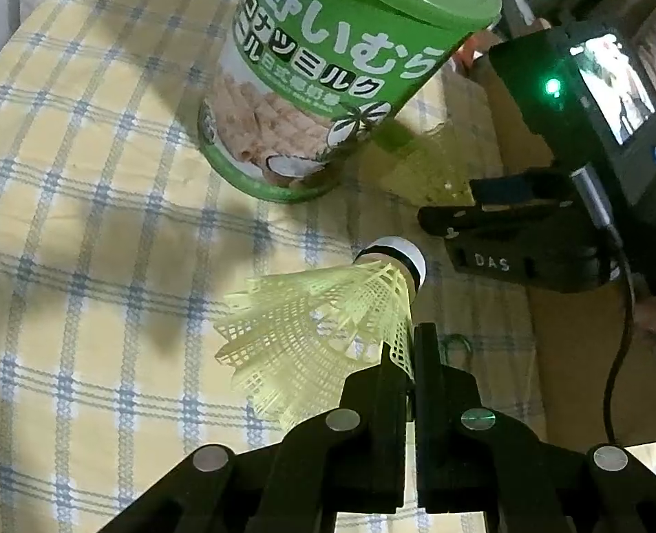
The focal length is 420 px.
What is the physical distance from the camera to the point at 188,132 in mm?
220

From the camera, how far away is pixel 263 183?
21.1 cm

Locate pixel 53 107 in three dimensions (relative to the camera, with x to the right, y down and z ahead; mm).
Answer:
(-159, -81, 190)

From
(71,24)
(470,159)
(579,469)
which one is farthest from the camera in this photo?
(470,159)

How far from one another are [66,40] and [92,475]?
239 mm

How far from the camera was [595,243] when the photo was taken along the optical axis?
140mm

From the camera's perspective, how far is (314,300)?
0.486 feet

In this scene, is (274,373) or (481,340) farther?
(481,340)

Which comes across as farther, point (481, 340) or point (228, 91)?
point (481, 340)

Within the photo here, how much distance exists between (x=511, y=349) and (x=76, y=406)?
25.2cm

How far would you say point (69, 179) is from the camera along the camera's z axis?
18.4 centimetres

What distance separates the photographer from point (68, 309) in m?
0.165

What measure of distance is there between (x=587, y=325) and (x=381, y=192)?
6.29 inches

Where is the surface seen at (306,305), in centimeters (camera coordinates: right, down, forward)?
(-0.8, 1.4, 14.9)

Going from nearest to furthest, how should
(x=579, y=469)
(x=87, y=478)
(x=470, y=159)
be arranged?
(x=579, y=469), (x=87, y=478), (x=470, y=159)

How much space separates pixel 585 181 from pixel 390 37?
8.5 cm

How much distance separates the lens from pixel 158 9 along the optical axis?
241mm

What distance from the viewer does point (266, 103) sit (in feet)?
0.540

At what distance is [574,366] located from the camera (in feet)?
0.787

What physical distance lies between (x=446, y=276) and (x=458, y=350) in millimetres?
47

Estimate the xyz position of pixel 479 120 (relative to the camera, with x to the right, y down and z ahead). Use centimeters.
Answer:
(13.0, -12.8, 33.9)

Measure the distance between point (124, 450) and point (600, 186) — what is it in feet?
0.712
